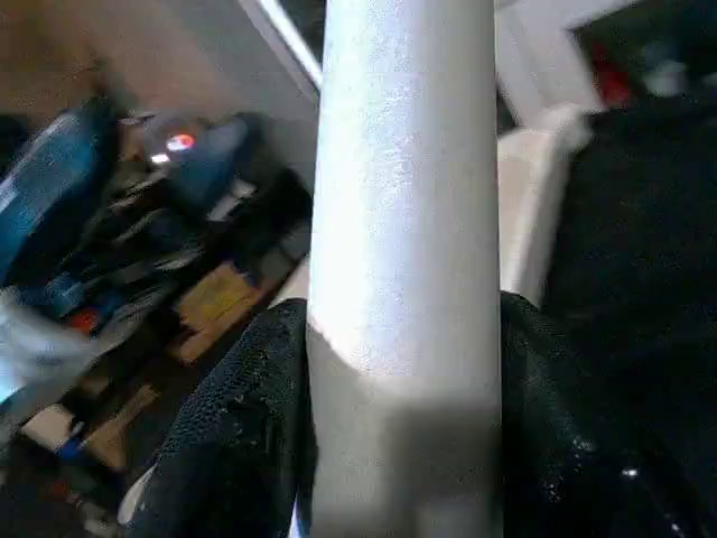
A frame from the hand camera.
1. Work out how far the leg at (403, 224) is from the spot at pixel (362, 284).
0.5 inches
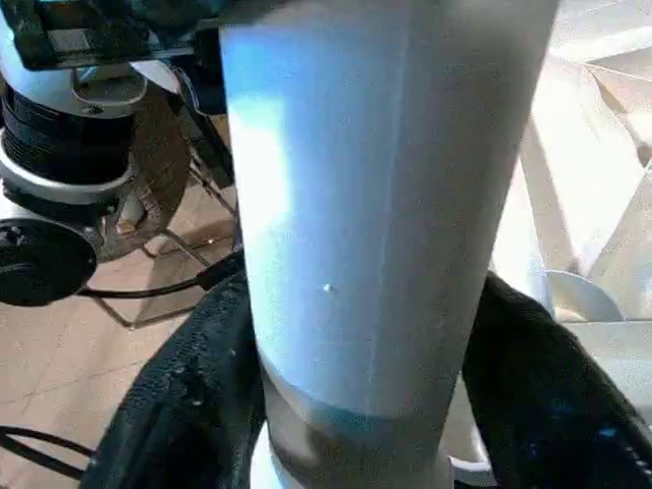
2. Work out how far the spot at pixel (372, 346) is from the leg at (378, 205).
1.0 inches
